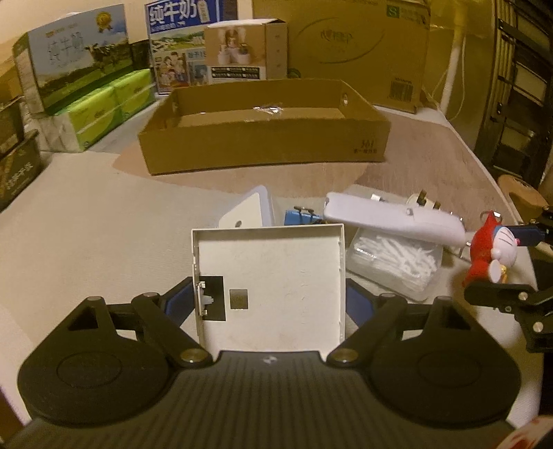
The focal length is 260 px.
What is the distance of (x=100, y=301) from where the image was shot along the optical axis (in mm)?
78

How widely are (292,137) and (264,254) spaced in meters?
0.212

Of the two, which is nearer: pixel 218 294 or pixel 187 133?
pixel 218 294

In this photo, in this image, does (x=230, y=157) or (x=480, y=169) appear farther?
(x=480, y=169)

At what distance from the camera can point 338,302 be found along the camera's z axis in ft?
0.445

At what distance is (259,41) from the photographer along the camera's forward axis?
394 millimetres

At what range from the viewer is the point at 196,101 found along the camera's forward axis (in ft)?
1.511

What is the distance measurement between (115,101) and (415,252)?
603 mm

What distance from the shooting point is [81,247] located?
241 millimetres

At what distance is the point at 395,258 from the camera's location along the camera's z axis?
20.2 centimetres

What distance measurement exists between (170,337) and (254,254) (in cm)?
8.2

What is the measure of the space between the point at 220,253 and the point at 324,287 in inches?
2.43

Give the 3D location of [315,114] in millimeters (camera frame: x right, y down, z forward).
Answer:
(89, -205, 472)

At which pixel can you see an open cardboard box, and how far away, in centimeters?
(262, 145), 31.7 centimeters

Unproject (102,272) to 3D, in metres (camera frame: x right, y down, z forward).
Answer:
(-0.171, 0.055, 0.218)

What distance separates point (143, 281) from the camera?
8.46 inches

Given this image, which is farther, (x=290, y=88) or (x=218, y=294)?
(x=290, y=88)

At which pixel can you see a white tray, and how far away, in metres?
(273, 276), 0.141 metres

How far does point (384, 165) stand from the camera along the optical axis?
13.77 inches
